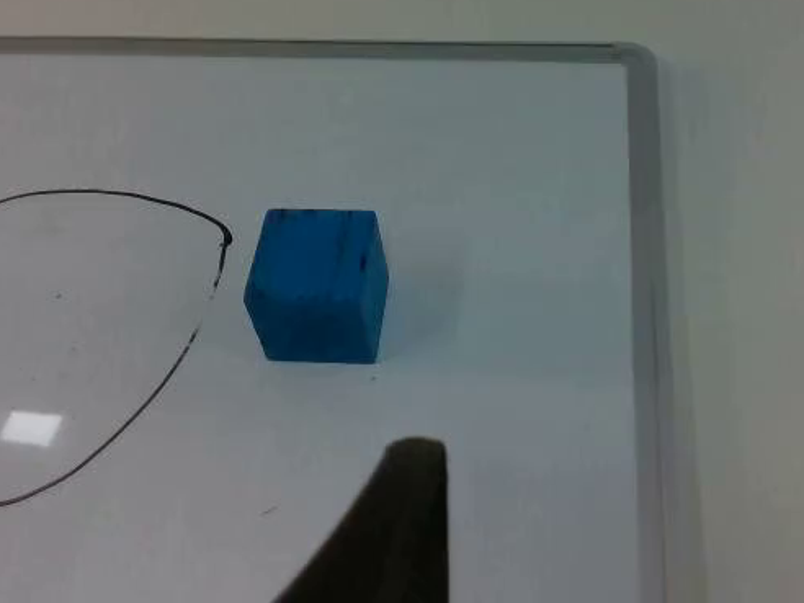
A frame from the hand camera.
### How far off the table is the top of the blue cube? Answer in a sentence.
Measured up from the table, the highest point of the blue cube is at 0.054 m.

